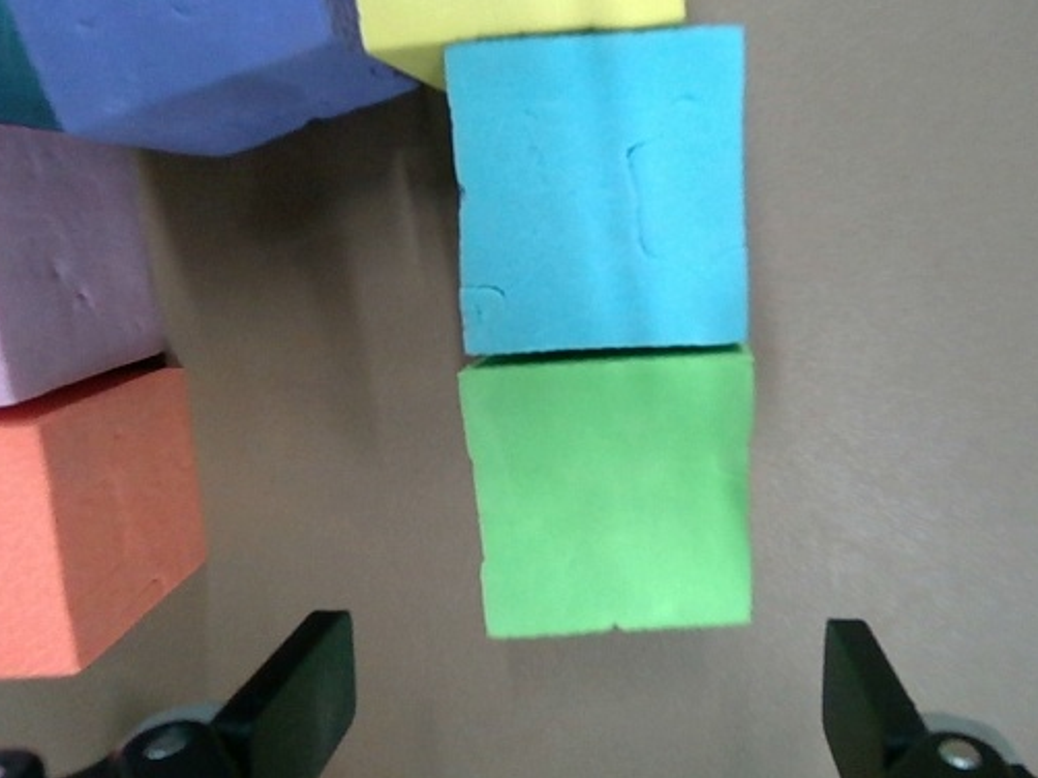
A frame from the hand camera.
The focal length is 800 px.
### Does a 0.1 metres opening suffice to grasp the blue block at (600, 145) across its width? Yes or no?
Yes

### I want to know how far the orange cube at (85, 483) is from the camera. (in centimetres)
18.4 centimetres

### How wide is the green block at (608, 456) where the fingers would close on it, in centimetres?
5.6 centimetres

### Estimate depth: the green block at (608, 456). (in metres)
0.166 metres

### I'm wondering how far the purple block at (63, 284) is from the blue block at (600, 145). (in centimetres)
13.4 centimetres

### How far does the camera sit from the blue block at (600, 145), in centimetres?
15.6 centimetres

